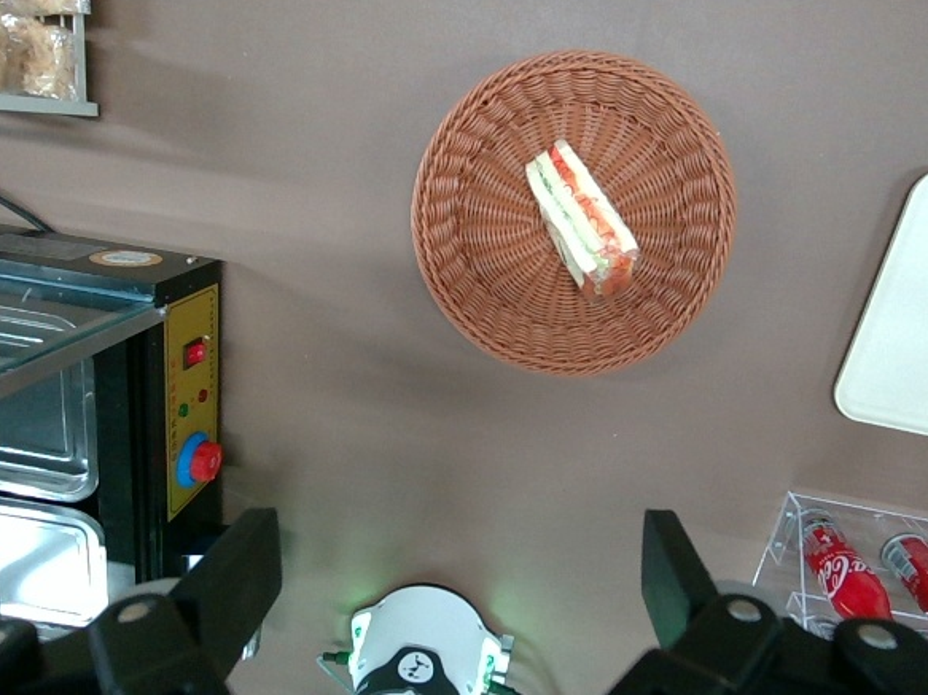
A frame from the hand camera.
fingers to the sandwich forward along the tool axis (millimetres)	367
the sandwich horizontal side vs hand	right
